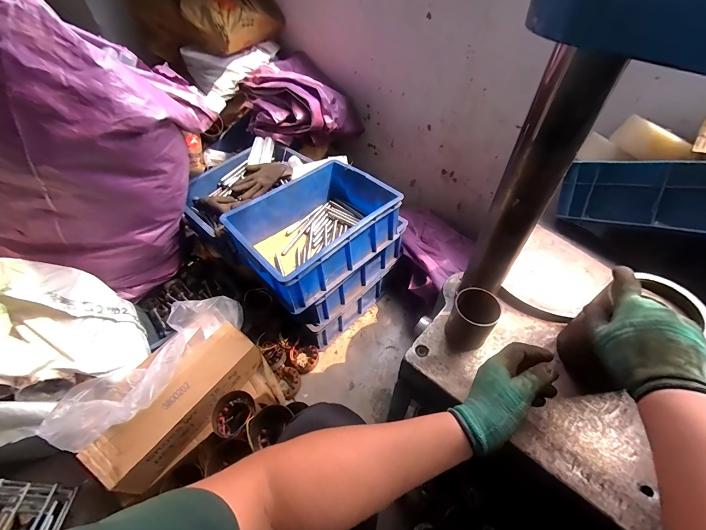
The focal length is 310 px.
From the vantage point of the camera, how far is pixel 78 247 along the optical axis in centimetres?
75.8

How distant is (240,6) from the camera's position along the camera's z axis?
3.543ft

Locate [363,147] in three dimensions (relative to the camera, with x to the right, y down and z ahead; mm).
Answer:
(43, -497, 1306)

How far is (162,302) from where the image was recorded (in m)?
1.05

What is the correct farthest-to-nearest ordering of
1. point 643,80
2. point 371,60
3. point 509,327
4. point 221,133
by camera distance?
point 221,133 → point 371,60 → point 643,80 → point 509,327

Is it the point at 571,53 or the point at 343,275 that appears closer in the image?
the point at 571,53

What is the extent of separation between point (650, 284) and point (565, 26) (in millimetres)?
363

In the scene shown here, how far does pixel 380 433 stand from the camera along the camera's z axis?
1.188ft

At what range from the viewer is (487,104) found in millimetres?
924

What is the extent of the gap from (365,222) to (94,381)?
27.40 inches

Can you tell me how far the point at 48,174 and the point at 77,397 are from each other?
17.93 inches

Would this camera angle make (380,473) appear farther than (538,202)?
No

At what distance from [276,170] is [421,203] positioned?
23.83 inches

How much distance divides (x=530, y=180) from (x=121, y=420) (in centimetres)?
82.6

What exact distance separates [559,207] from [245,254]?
78.2 centimetres

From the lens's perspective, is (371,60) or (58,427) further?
(371,60)

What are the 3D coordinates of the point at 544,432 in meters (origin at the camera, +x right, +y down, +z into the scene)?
(0.272, 0.238, 0.440)

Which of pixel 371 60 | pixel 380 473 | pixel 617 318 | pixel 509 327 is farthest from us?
pixel 371 60

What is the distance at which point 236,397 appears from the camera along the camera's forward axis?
27.05 inches

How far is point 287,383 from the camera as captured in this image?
0.93 meters

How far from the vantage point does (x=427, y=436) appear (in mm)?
346

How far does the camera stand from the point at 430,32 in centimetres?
90.2

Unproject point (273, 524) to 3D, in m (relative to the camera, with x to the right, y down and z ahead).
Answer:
(-0.079, 0.260, 0.311)
